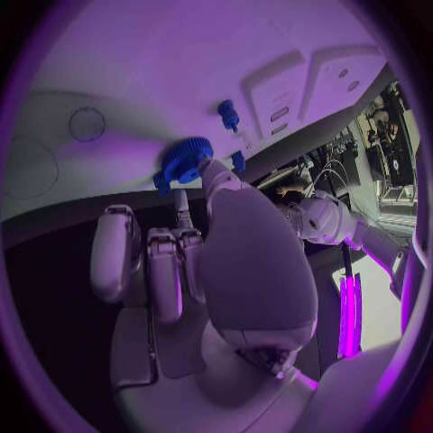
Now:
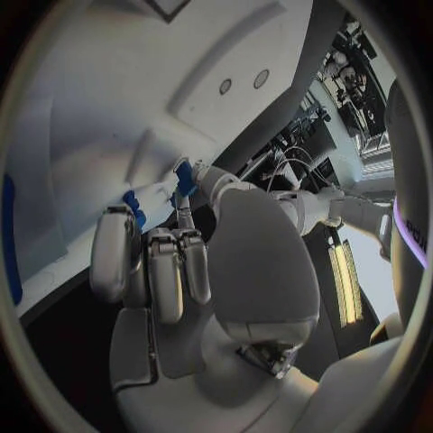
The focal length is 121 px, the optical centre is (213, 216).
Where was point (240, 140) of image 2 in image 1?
[303, 133]
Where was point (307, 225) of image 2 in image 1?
[341, 237]
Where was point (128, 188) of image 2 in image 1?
[235, 96]
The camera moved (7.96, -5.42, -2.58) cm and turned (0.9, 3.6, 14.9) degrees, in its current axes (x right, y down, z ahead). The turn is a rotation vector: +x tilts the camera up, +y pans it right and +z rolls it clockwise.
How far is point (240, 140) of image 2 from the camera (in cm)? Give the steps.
In image 1: (303, 133)
Lens distortion: too large to triangulate
Estimated depth ≈ 23.2 cm
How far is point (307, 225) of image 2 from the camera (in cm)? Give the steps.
In image 1: (341, 237)
Lens distortion: too large to triangulate
Estimated depth ≈ 25.1 cm
